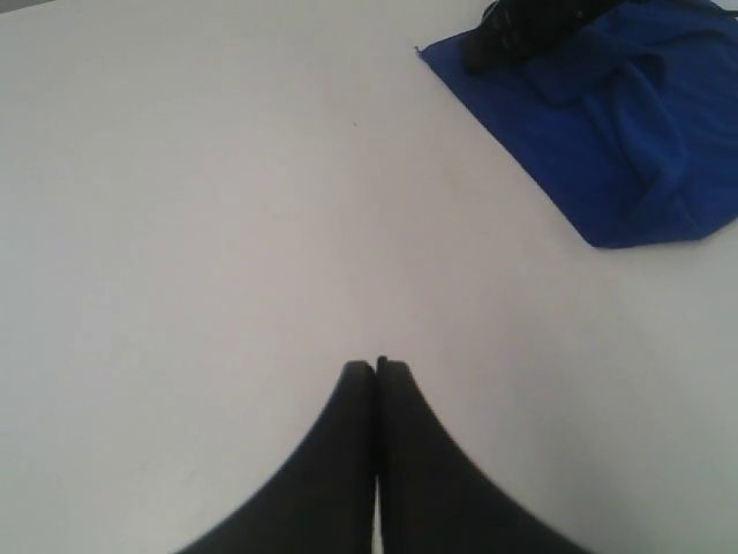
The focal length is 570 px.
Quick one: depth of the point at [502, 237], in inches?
17.1 inches
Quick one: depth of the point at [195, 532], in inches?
12.9 inches
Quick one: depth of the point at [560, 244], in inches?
16.8 inches
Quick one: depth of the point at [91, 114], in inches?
22.2 inches
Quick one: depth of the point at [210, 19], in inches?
25.6 inches
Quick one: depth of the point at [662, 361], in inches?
14.4 inches
